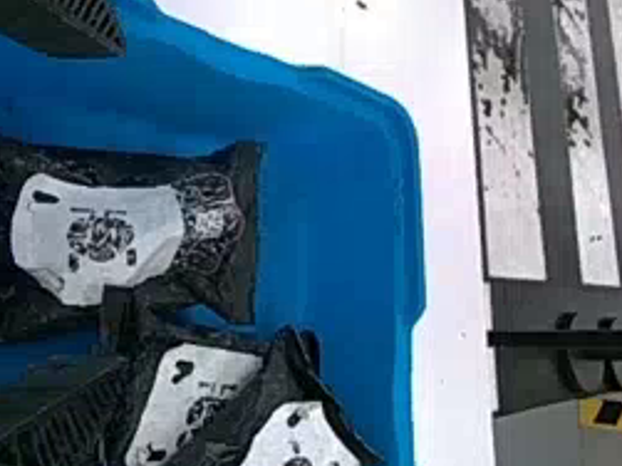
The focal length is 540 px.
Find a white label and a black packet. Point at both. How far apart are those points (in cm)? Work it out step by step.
White label: at (204, 375), depth: about 22.6 cm
Black packet: at (6, 311), depth: about 20.3 cm
Offset across the image: about 7.7 cm
Depth offset = 22.6 - 20.3 = 2.3 cm
Total distance = sqrt(offset across the image^2 + depth offset^2) = sqrt(7.7^2 + 2.3^2) = 8.0 cm
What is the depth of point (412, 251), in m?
0.29
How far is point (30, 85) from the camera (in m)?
0.23
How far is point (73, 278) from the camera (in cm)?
20.8
